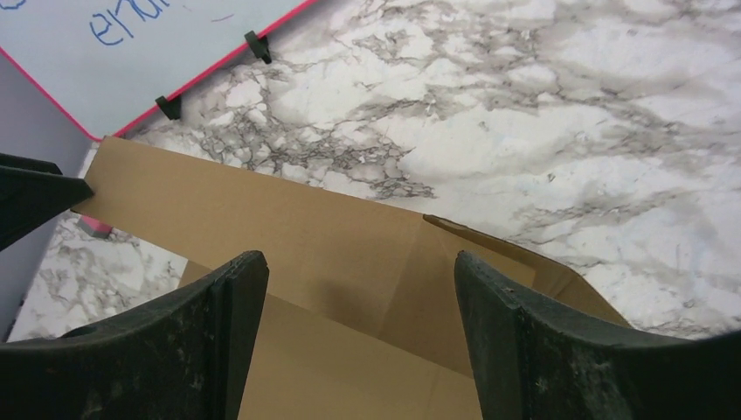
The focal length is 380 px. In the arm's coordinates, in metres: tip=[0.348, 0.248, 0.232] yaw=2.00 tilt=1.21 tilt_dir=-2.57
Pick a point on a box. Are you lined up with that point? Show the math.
Box: at (361, 356)
Spot straight below the gripper: (381, 269)
Offset right in the image ≈ -0.089 m
Offset up in the image ≈ -0.047 m
Image right, in the arm's axes = (cos(yaw), sin(yaw)) = (cos(2.00), sin(2.00)) = (-0.416, 0.909)
Image up, in the arm's axes = (-sin(yaw), cos(yaw)) = (-0.909, -0.416)
Move = offset right * image right + offset up * image up = -0.089 * (-0.416, 0.909) + (-0.047) * (-0.909, -0.416) = (0.080, -0.061) m
Target = tip + move = (0.348, 0.248) + (0.080, -0.061) = (0.428, 0.187) m
Distance to move = sqrt(0.080^2 + (-0.061)^2) = 0.101 m
Lined up (within 0.02 m)? 0.101 >= 0.02, so no
